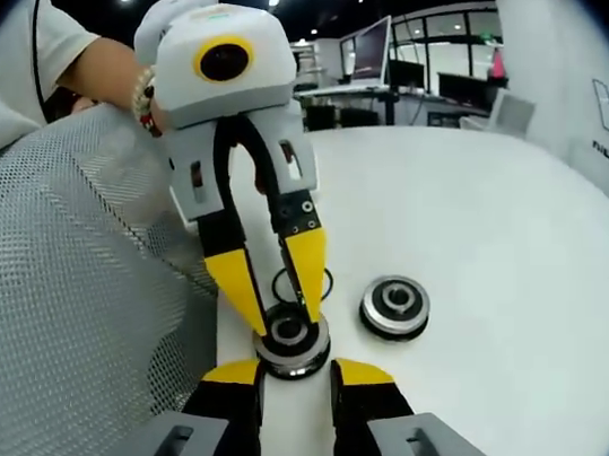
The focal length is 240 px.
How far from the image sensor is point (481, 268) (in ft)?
0.524

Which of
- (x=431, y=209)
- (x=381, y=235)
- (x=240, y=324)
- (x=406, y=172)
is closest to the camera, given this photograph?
(x=240, y=324)

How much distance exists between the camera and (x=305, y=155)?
129mm

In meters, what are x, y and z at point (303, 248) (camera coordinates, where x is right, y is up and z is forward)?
(-0.001, -0.010, 0.116)

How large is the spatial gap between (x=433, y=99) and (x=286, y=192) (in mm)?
2171

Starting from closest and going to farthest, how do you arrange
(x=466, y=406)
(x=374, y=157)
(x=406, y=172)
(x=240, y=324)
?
(x=466, y=406) → (x=240, y=324) → (x=406, y=172) → (x=374, y=157)

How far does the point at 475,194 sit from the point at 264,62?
0.301m

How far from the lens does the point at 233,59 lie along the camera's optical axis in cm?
8.8

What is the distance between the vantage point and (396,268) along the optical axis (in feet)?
0.570

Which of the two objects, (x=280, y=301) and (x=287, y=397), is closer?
(x=287, y=397)

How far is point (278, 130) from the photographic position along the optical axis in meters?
0.129

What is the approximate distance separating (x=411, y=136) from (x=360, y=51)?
0.479 m

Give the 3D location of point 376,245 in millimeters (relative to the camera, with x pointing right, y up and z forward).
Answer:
(62, -15, 197)

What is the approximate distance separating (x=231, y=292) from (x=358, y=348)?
7.9 centimetres

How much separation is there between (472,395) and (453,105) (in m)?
2.149

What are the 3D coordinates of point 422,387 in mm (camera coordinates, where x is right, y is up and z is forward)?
(65, -85, 96)

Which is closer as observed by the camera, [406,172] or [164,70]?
[164,70]

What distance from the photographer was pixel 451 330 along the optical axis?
0.122 metres

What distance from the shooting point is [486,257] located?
169mm

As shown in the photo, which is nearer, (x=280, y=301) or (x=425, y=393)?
(x=425, y=393)

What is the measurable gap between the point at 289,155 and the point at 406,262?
4.77 inches

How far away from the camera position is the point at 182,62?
0.079m

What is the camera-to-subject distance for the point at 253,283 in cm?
11.4
